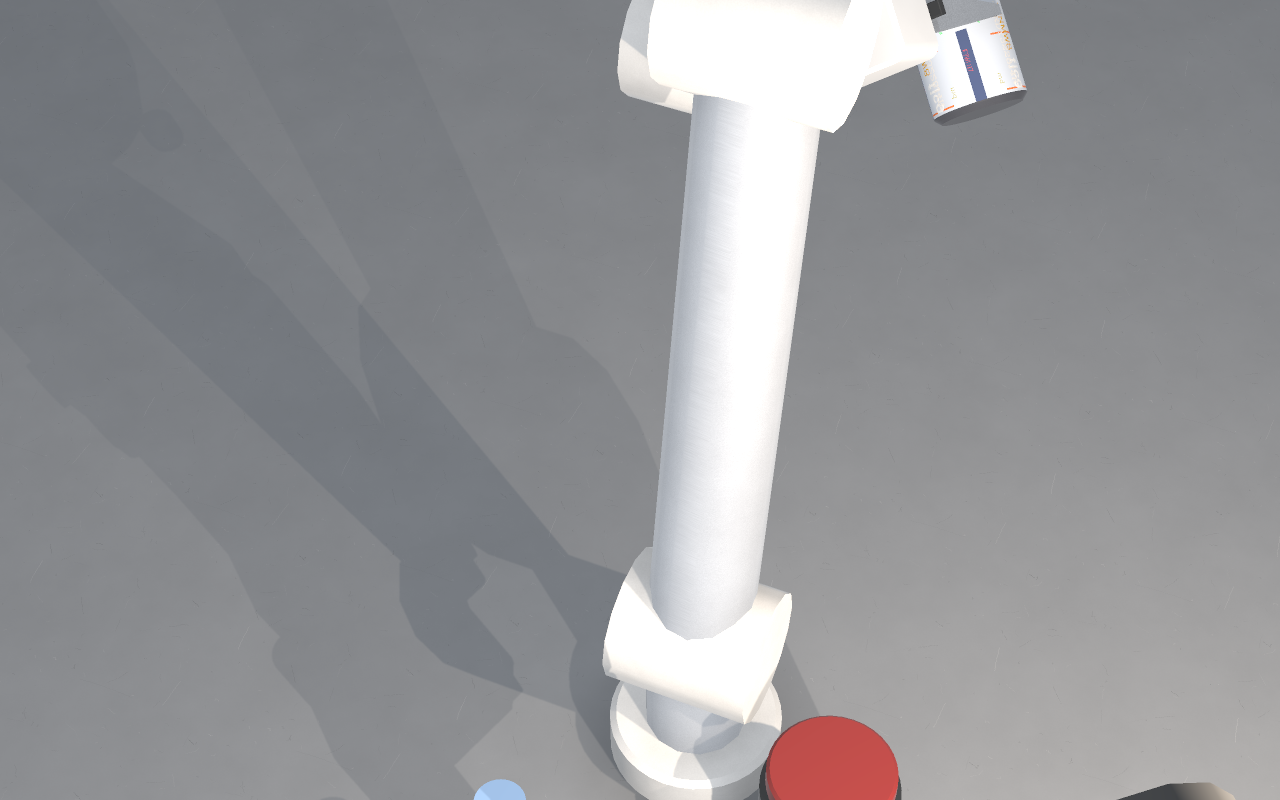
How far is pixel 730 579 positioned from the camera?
4.083 ft

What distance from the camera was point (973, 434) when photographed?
157.1 centimetres

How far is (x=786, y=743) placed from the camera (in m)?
1.268

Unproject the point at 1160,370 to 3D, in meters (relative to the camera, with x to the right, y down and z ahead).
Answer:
(0.382, -0.022, 1.611)

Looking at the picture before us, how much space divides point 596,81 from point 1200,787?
3.862ft

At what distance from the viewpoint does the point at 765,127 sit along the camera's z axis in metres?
1.045

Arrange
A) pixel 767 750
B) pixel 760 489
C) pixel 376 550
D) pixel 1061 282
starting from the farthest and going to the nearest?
1. pixel 1061 282
2. pixel 376 550
3. pixel 767 750
4. pixel 760 489

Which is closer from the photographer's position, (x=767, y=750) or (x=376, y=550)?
(x=767, y=750)

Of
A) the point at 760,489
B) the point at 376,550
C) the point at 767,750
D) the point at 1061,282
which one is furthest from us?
the point at 1061,282

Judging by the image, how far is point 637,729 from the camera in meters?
1.369

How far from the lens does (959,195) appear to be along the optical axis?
173.2cm

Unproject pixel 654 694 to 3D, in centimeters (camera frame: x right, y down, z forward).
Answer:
(0.9, 17.9, 133.4)

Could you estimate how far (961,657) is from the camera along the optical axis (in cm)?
144.6

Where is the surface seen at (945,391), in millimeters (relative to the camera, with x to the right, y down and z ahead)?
(222, -6, 1598)

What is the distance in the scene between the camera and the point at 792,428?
1.575 meters

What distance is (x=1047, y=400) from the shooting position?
62.67 inches

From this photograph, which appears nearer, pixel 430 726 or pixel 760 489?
pixel 760 489

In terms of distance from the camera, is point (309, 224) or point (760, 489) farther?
point (309, 224)

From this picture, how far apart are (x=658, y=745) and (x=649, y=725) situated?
0.015 m

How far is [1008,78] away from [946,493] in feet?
0.949

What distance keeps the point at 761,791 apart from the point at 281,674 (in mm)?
352

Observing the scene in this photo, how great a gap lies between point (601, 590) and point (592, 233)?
341 millimetres

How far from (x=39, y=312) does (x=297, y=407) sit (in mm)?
225
